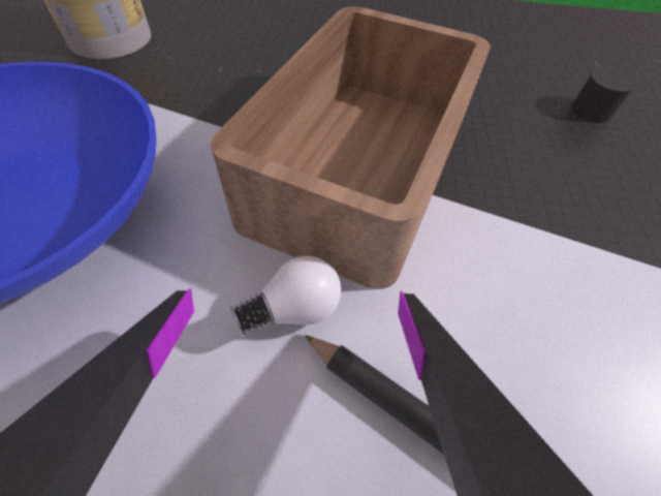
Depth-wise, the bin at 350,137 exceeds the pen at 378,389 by 4 inches.
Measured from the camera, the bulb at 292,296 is 6 inches away.
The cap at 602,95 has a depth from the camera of 10 inches.
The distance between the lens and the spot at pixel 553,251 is 8 inches.
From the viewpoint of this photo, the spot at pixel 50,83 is 8 inches away.
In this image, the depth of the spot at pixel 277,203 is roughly 6 inches.
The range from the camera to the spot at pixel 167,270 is 7 inches.
